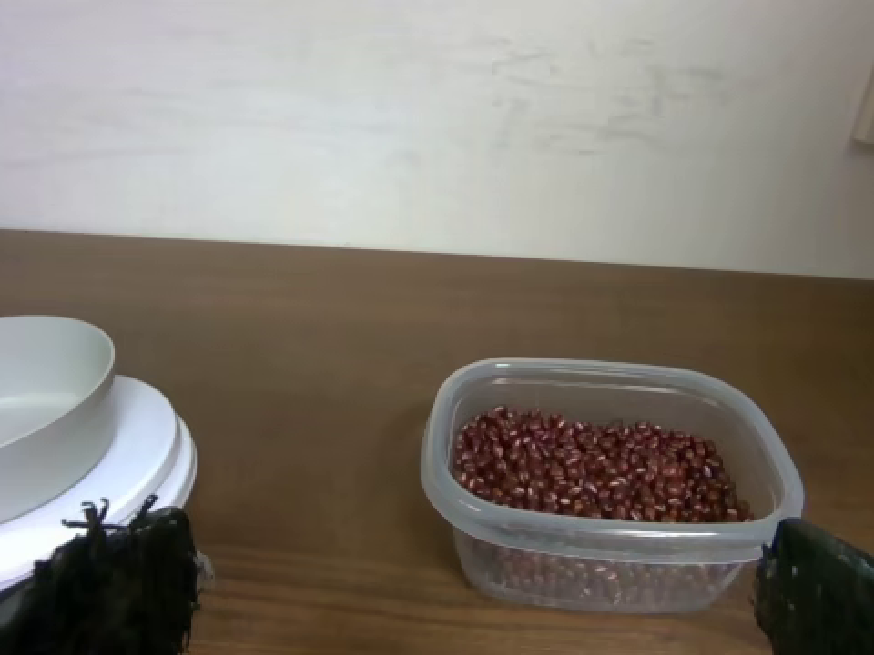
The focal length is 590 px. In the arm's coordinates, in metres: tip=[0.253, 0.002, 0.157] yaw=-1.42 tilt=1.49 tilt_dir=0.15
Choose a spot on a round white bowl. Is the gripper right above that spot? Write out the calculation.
Round white bowl: at (11, 373)
Spot straight below the gripper: below the picture
Error right in the picture ≈ -0.247 m
Error up in the picture ≈ 0.189 m
Picture right, in the arm's axes = (cos(yaw), sin(yaw)) = (cos(-1.42), sin(-1.42)) = (0.150, -0.989)
Picture up, in the arm's axes = (-sin(yaw), cos(yaw)) = (0.989, 0.150)
Move = error right × picture right + error up × picture up = -0.247 × (0.150, -0.989) + 0.189 × (0.989, 0.150) = (0.150, 0.273) m
New position = tip + move = (0.253, 0.002) + (0.150, 0.273) = (0.403, 0.275) m
Length of the move = √(0.150² + 0.273²) = 0.311 m
Lined up (within 0.02 m)? 0.311 ≥ 0.02, so no
